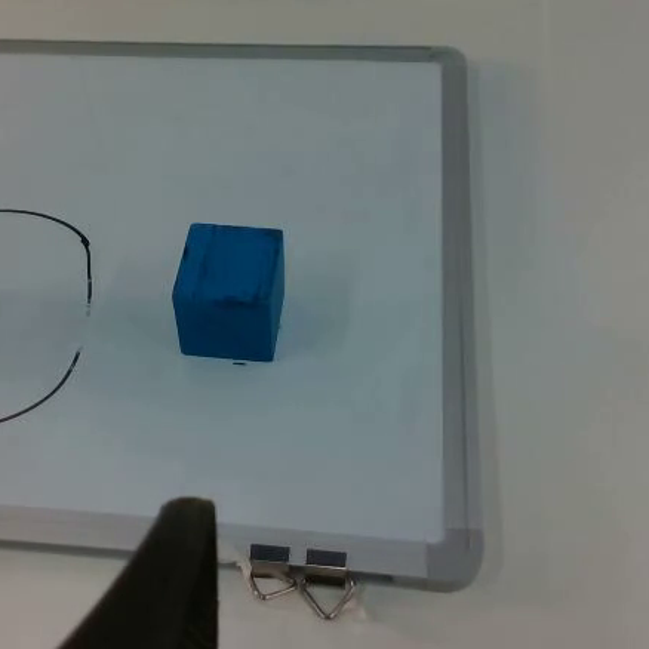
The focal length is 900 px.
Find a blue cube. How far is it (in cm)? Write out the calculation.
Pixel: (231, 279)
Edges: (223, 357), (233, 227)
Apparent span = sqrt((233 - 223)^2 + (357 - 227)^2) = 130 px
Real span: about 6.6 cm
Depth = focal length * real span / apparent span = 900 * 6.6 / 130 = 45.7 cm
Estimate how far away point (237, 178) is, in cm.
55.4
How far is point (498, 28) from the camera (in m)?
0.644
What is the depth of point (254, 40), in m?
0.658
